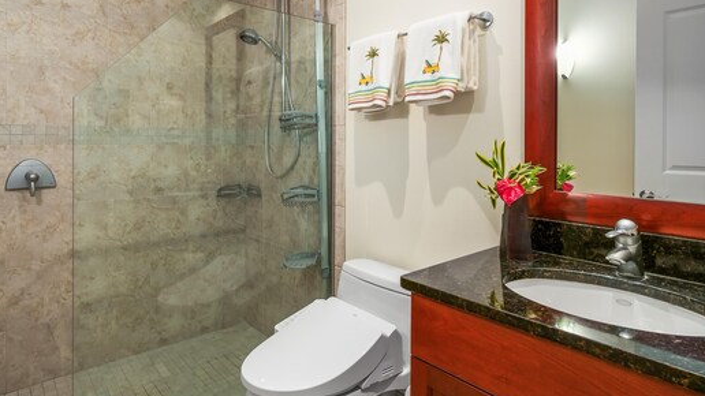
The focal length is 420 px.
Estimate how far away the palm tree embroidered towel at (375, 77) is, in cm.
168.5
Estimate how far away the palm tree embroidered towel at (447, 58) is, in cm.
144.0
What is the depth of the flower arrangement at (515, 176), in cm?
121.6
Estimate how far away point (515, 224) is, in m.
1.196
